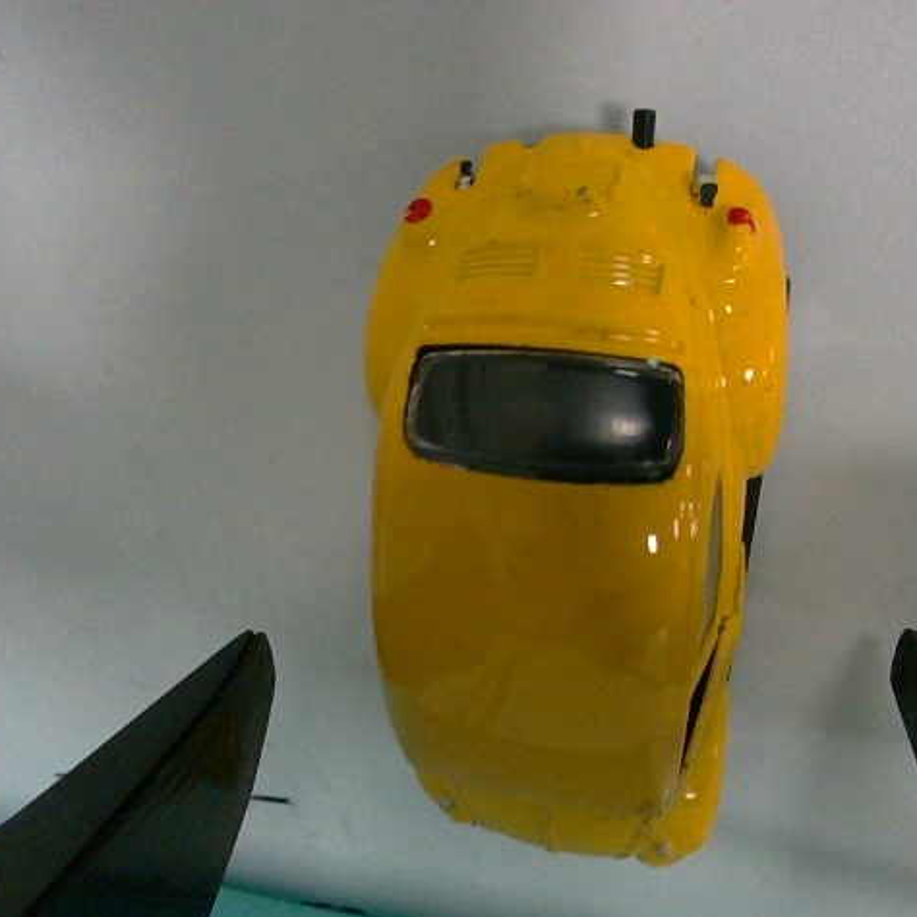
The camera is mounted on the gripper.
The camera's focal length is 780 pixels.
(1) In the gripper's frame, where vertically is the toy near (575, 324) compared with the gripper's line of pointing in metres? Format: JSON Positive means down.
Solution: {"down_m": -0.047}
